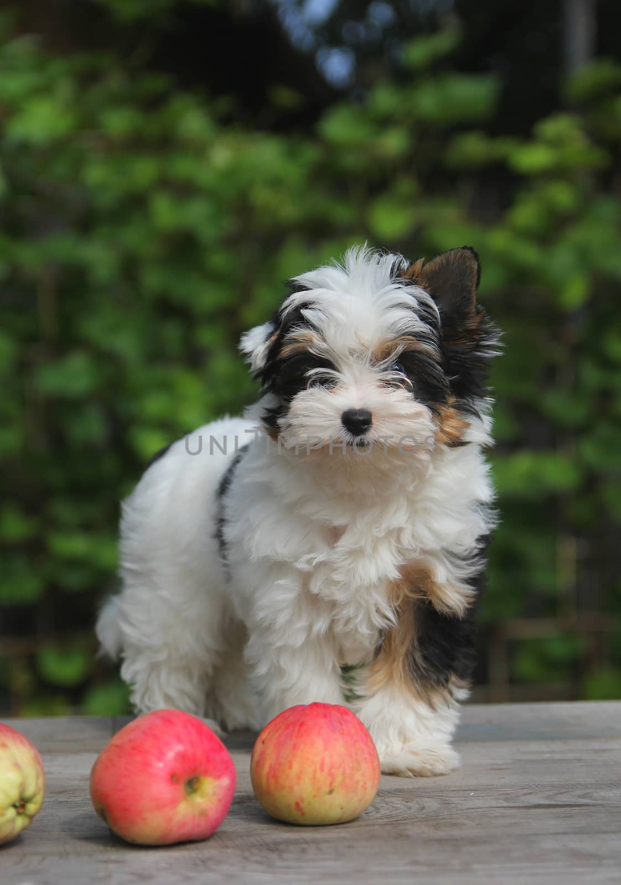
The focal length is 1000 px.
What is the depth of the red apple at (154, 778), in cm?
208.4
